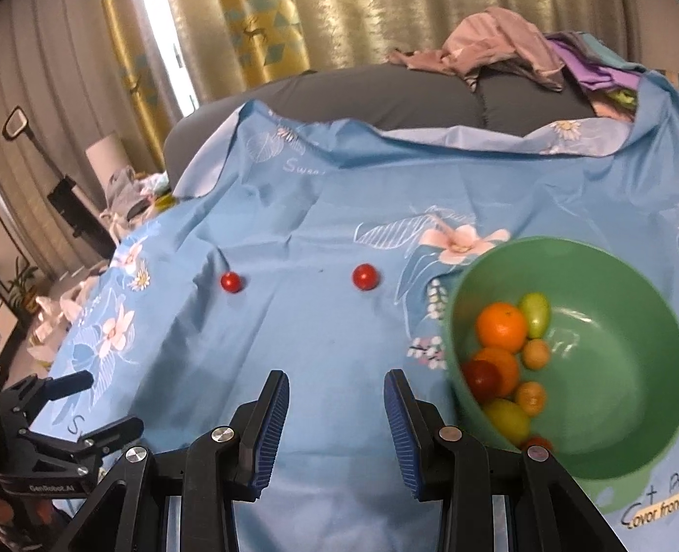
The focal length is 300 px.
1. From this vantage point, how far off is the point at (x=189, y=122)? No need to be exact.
0.63 m
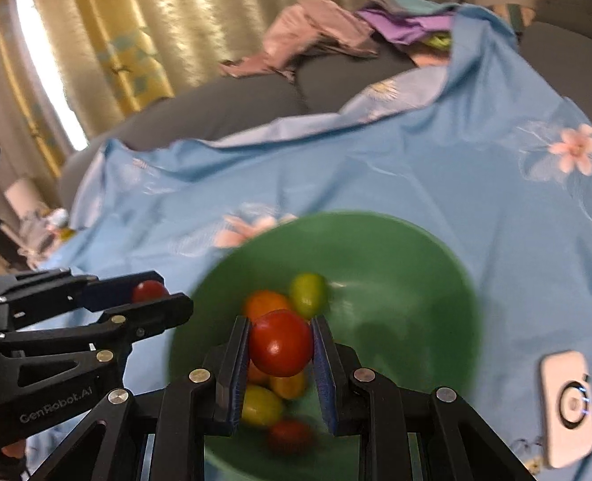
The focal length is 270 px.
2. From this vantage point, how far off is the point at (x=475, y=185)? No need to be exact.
0.34 m
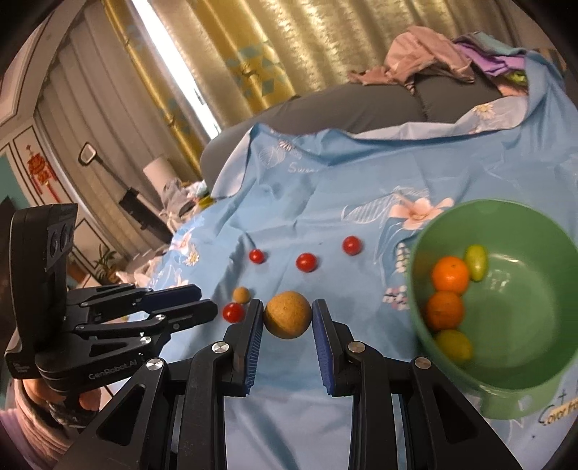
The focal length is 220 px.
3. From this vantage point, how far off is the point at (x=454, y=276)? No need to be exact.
0.18 m
